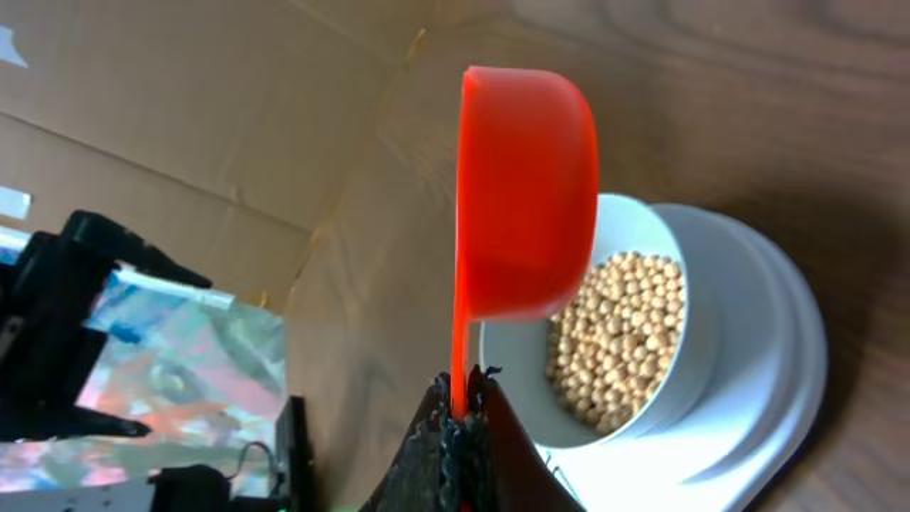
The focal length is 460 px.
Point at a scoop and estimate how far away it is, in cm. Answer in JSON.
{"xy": [526, 205], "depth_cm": 9.3}
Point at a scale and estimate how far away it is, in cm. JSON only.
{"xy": [700, 467], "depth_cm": 18.8}
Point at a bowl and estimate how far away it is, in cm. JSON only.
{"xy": [630, 229], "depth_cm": 22.2}
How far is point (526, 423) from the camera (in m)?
0.219
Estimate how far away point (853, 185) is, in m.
0.210
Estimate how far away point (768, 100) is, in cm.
25.9
